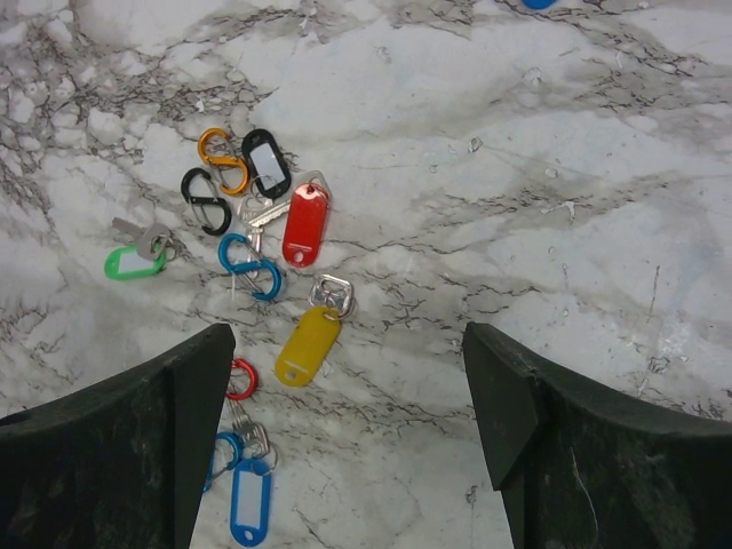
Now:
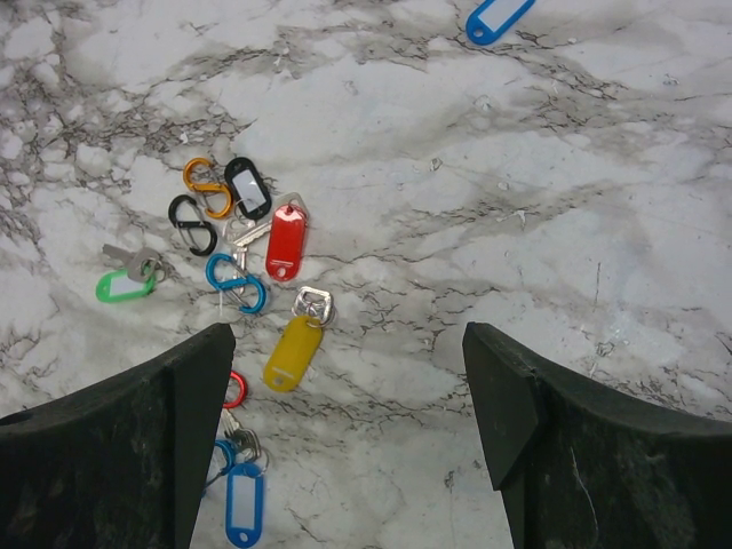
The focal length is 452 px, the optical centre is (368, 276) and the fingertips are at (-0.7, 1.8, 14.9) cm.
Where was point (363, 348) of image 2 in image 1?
[383, 345]
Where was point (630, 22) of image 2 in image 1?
out of view
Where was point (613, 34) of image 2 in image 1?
out of view
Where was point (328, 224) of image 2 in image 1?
[352, 207]
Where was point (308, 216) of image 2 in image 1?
[330, 197]
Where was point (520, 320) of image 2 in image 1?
[562, 326]
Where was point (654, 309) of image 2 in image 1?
[721, 323]
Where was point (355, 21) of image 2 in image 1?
out of view
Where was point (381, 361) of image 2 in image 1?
[403, 361]
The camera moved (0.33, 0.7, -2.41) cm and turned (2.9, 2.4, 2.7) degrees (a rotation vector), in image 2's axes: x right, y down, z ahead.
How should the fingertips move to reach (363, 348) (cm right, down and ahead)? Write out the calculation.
Match in image 1: (383, 345)
Lens distortion: small
Corrected for the turn = (383, 345) rotated by (-2.9, -2.4, -2.7) degrees = (368, 368)
Disparity in y = 368 − 348 = 20 px
Pixels from centre = 368 − 276 = 92 px
Depth = (focal length × move down − pixels from centre × move ahead) / disparity = (452 × 0.7 − 92 × (-2.41)) / 20 = (316.4 − (-221.72)) / 20 = 538.12 / 20 = 26.9 cm
Right of the camera = (x − centre x) × depth / focal length = (363 − 368) × 26.9 / 452 = -0.3 cm
Down from the camera = (y − centre y) × depth / focal length = (348 − 276) × 26.9 / 452 = 4.3 cm
Offset = (right, down, depth) − fingertips = (-0.3, 4.3, 26.9) − (-0.7, 1.8, 14.9) = (0.4, 2.5, 12.0) cm
Would the fingertips close on that exact spot? no
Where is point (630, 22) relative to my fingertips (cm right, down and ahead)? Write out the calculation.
Match in image 1: out of view, so can't triangulate
Estimated depth ≈ 24.9 cm
Right of the camera ≈ 14.7 cm
Down from the camera ≈ -14.2 cm
Offset = (right, down, depth) − fingertips = (14.7, -14.2, 24.9) − (-0.7, 1.8, 14.9) = (15.4, -16.0, 10.0) cm
Would the fingertips close on that exact spot? no
